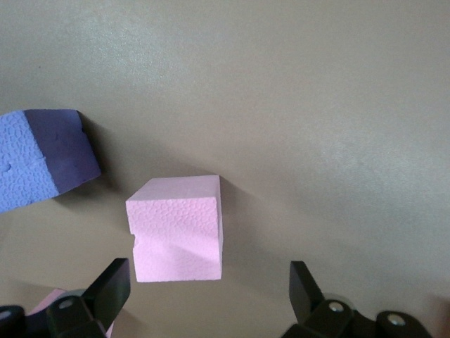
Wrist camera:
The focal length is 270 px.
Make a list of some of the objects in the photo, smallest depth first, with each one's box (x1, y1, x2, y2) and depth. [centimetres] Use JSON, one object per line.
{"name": "blue foam cube", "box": [0, 110, 101, 213], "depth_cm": 17.7}
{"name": "pink foam cube", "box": [126, 175, 223, 282], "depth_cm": 18.0}
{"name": "pink foam cube", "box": [27, 289, 114, 338], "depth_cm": 25.6}

